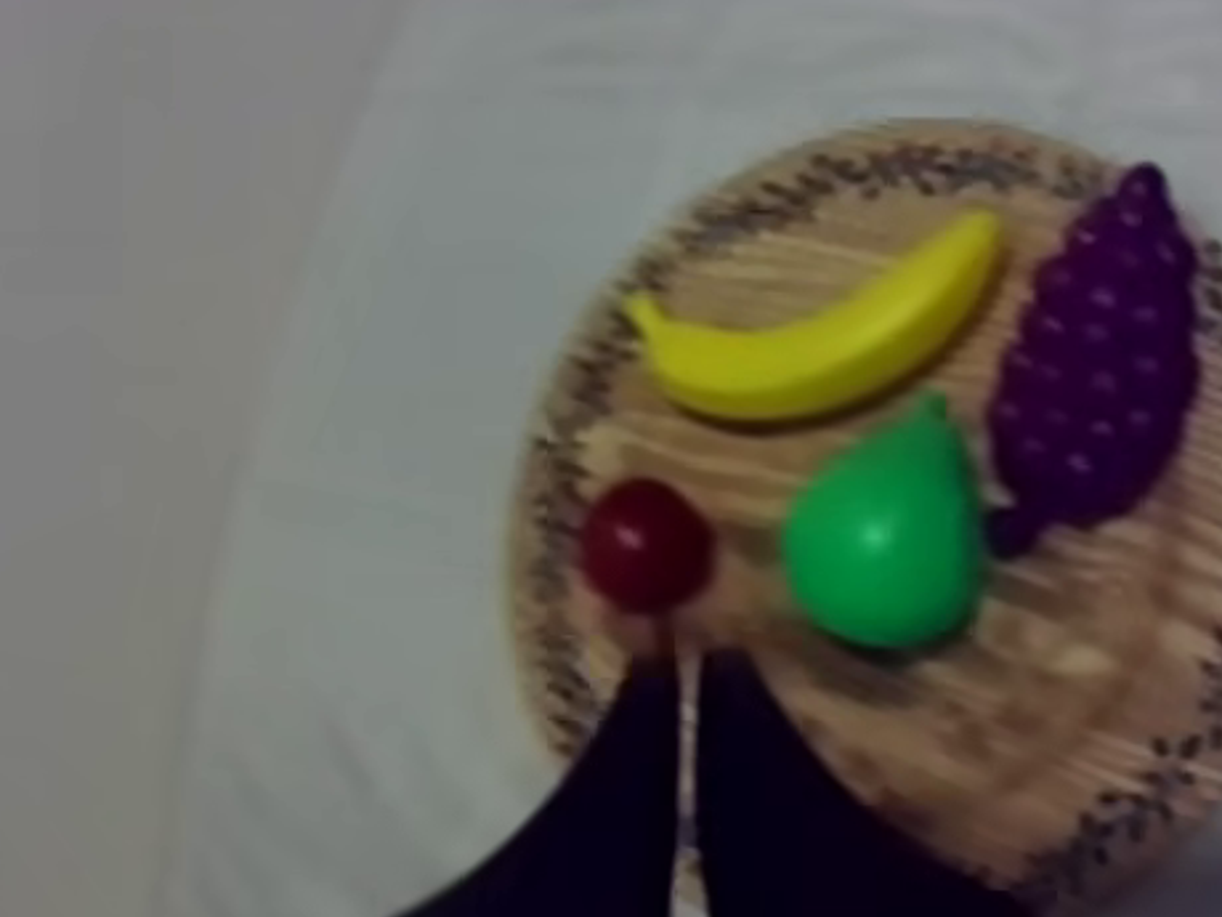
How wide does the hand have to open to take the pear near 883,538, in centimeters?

Looks like 7.2 cm.

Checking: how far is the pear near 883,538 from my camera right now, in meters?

Roughly 0.321 m.

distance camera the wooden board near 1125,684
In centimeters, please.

32.7 cm, roughly.

